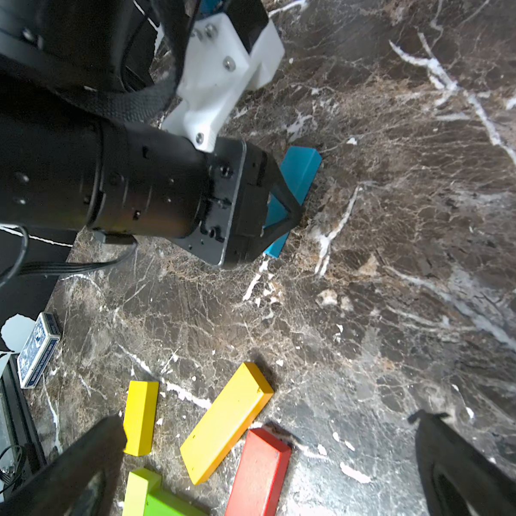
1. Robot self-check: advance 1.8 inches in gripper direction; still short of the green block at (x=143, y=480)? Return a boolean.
true
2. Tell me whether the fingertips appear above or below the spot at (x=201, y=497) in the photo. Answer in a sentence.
In the photo, the fingertips are above the spot at (x=201, y=497).
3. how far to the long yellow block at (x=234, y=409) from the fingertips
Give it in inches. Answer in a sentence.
The long yellow block at (x=234, y=409) is located 5 inches from the end effector's fingertips.
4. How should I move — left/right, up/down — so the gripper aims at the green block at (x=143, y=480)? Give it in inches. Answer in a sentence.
In the wrist camera view, aligning the jaws with the green block at (x=143, y=480) takes a move of 4 inches left and 7 inches down.
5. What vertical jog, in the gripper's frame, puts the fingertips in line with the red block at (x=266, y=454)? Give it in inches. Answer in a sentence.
For the arm to point straight at the red block at (x=266, y=454), its up/down shift in the gripper's own frame is 4 inches down.
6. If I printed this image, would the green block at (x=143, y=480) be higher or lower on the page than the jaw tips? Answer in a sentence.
The green block at (x=143, y=480) is lower in the image.
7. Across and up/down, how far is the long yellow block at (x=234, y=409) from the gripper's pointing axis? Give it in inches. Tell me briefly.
Move 1 inch left and 4 inches down.
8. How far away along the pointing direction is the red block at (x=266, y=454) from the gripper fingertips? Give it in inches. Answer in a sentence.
The approach depth from the fingertips to the red block at (x=266, y=454) is about 2 inches.
